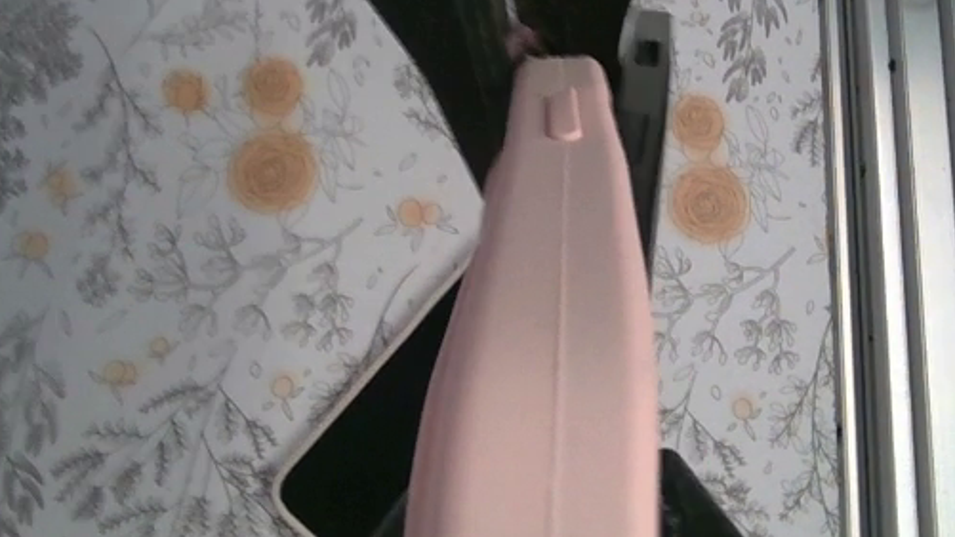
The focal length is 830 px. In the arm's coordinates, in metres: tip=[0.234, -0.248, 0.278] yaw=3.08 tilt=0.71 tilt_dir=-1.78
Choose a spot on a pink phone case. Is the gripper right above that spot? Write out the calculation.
Pink phone case: at (548, 370)
Spot straight below the gripper: (554, 494)
Gap right in the picture ≈ -0.005 m
Gap up in the picture ≈ 0.012 m
Picture right, in the arm's axes = (cos(yaw), sin(yaw)) = (cos(3.08), sin(3.08)) = (-0.998, 0.062)
Picture up, in the arm's axes = (-sin(yaw), cos(yaw)) = (-0.062, -0.998)
Move = gap right × picture right + gap up × picture up = -0.005 × (-0.998, 0.062) + 0.012 × (-0.062, -0.998) = (0.004, -0.012) m
New position = tip + move = (0.234, -0.248) + (0.004, -0.012) = (0.238, -0.260) m
Length of the move = √(0.004² + (-0.012)²) = 0.013 m
Lined up (within 0.02 m)? 0.013 < 0.02, so yes
